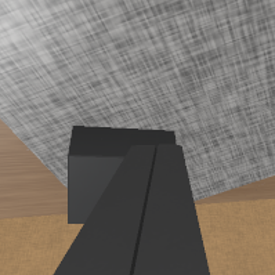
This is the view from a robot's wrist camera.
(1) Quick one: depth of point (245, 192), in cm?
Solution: About 37.5 cm from the camera.
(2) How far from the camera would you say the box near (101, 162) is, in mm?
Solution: About 285 mm.
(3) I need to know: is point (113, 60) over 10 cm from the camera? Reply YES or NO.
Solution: YES
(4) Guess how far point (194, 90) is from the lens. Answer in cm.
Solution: 27.9 cm, roughly.
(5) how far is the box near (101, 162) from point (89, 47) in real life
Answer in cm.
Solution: About 8.4 cm.
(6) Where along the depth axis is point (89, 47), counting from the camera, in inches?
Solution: That's 9.9 in.
